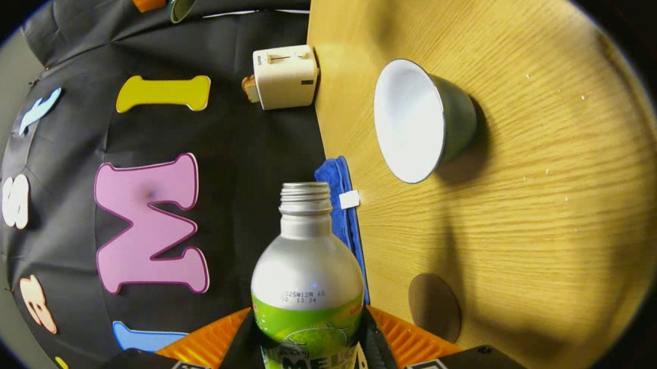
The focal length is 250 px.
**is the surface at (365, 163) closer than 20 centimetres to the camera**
no

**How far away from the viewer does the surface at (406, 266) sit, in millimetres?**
264 millimetres

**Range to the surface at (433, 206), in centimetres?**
21 centimetres

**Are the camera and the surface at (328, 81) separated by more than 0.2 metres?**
yes

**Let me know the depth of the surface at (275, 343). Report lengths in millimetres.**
91 millimetres

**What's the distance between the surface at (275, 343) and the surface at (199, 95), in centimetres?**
65 centimetres

